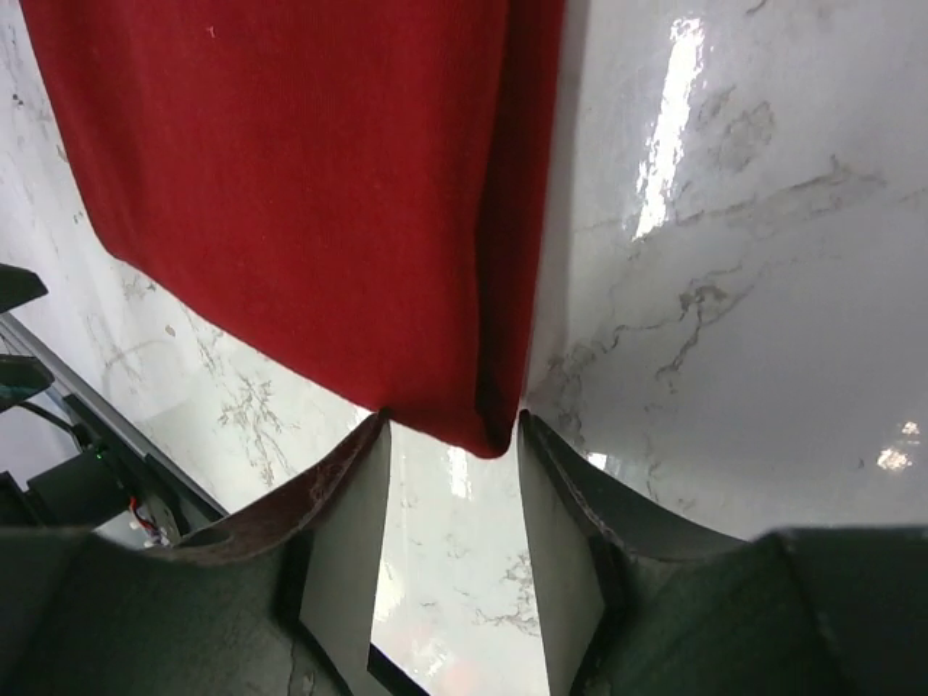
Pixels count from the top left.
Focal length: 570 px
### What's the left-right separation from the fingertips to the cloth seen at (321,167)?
The sideways correction needed to align the end effector with the cloth seen at (321,167) is 3.1 centimeters left.

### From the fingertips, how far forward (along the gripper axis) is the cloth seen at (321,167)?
Looking down the gripper's axis, the fingertips are behind the cloth seen at (321,167) by 4.0 centimeters.

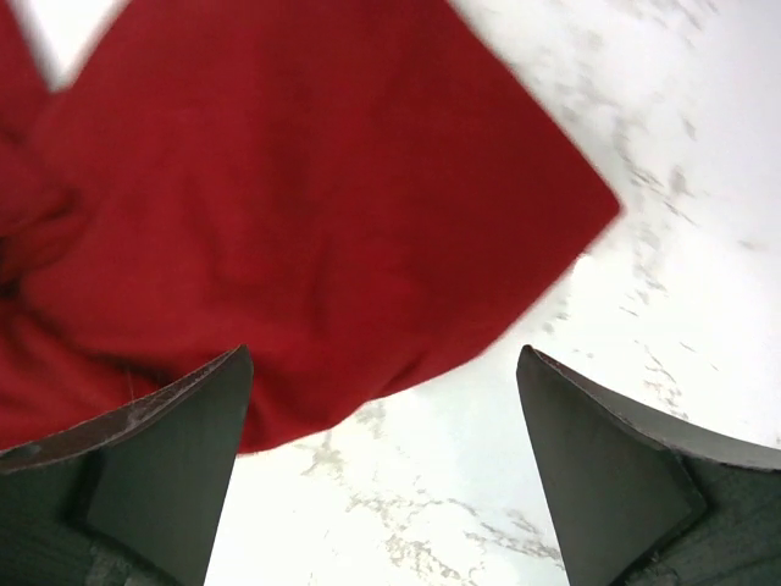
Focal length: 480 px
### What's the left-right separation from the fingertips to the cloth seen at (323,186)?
The sideways correction needed to align the end effector with the cloth seen at (323,186) is 2.9 centimeters left.

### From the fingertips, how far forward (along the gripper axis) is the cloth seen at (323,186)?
Looking down the gripper's axis, the fingertips are behind the cloth seen at (323,186) by 11.2 centimeters.

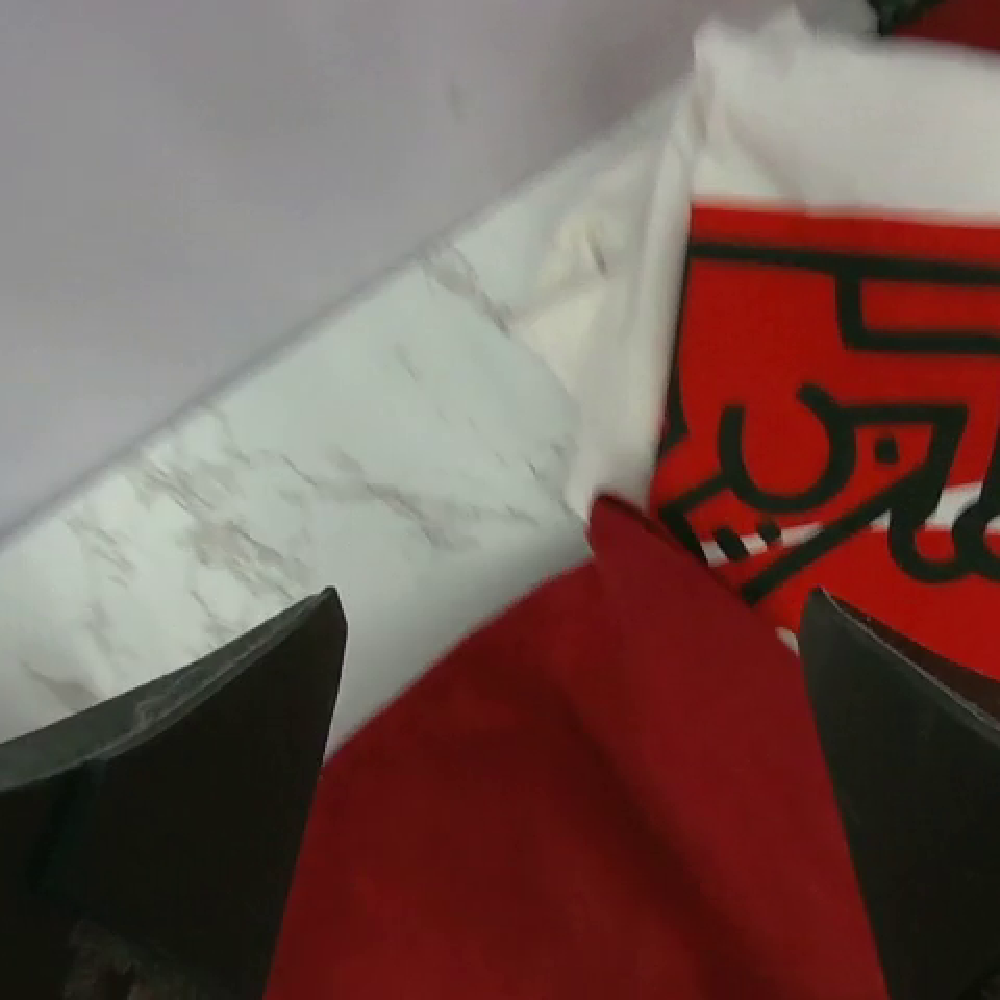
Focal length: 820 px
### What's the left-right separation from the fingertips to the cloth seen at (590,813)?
The sideways correction needed to align the end effector with the cloth seen at (590,813) is 0.7 centimeters right.

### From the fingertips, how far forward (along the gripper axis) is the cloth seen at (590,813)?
Looking down the gripper's axis, the fingertips are behind the cloth seen at (590,813) by 4.2 centimeters.

